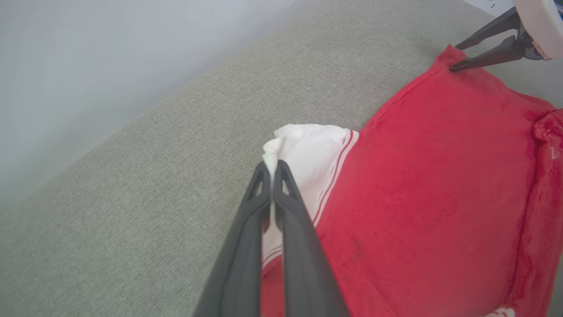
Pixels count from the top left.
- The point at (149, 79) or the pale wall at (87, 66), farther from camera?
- the point at (149, 79)
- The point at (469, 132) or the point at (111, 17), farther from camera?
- the point at (111, 17)
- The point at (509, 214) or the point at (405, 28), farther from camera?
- the point at (405, 28)
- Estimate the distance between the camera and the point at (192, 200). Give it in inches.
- about 8.7 inches
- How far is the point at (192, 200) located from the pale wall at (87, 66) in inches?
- about 12.2 inches
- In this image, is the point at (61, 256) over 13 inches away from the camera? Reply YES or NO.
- NO
